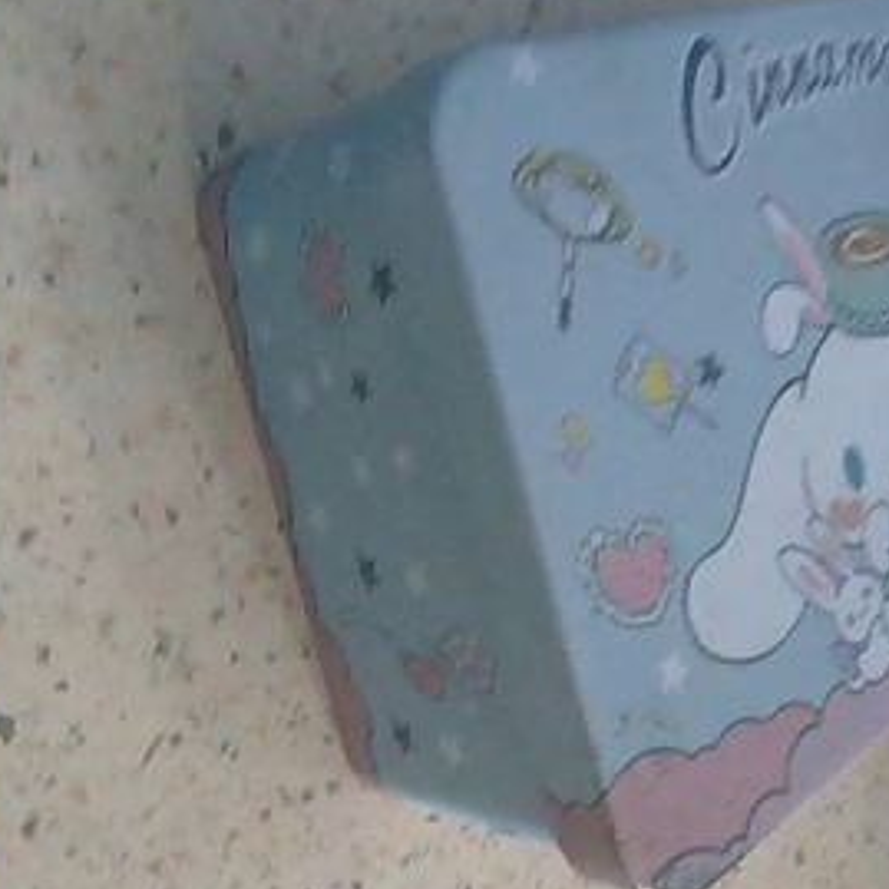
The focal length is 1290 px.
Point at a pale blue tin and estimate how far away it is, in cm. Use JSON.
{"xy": [689, 434], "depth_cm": 19.9}
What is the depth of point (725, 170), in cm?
21.2
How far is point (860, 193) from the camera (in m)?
0.24
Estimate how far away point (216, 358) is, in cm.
22.9
